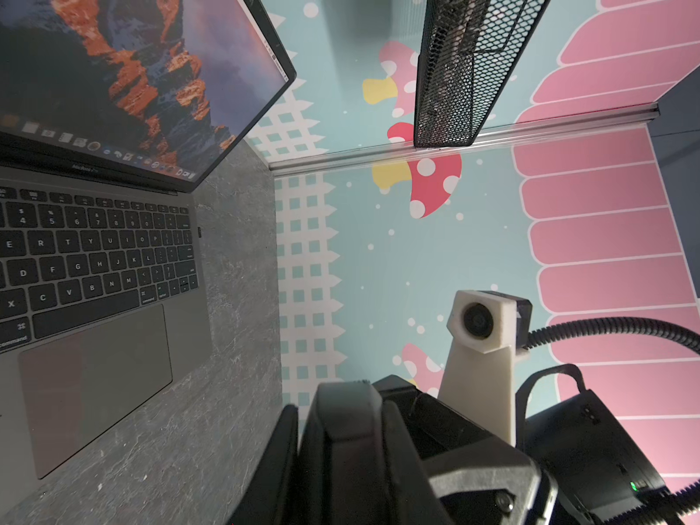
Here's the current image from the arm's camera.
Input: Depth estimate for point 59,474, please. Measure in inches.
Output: 8.4 in
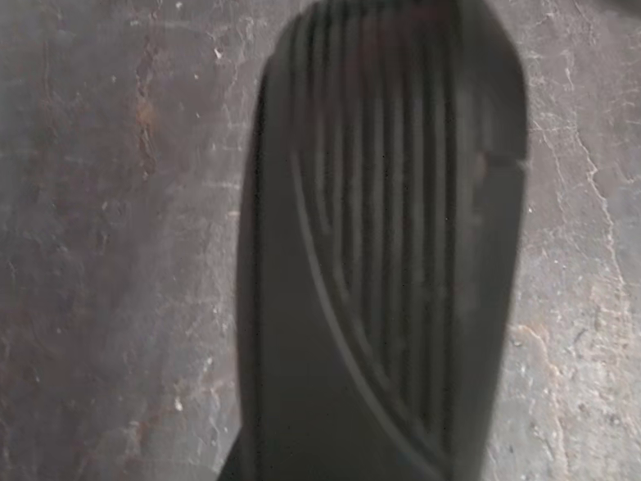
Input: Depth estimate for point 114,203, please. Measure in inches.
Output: 11.5 in
